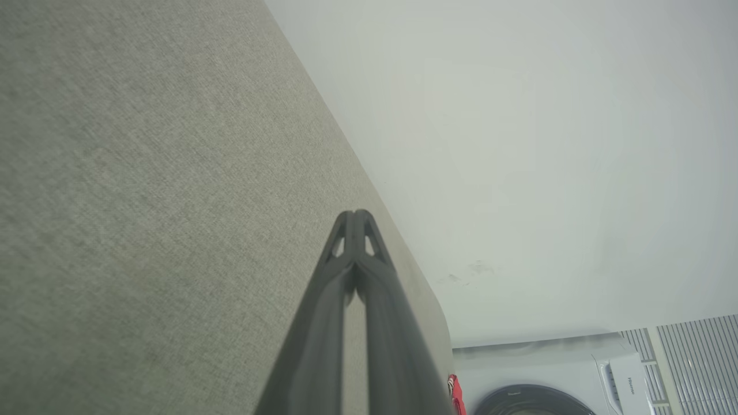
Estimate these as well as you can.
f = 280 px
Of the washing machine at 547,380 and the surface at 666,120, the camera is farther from the washing machine at 547,380.
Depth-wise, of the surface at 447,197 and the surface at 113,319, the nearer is the surface at 113,319.
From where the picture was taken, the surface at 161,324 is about 14.0 centimeters away.
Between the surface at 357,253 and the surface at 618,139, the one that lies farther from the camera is the surface at 618,139.
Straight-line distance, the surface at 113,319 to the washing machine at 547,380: 134.3 centimeters.
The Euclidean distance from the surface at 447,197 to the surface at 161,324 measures 68.4 centimeters.
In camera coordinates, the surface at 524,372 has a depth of 108.3 centimeters.
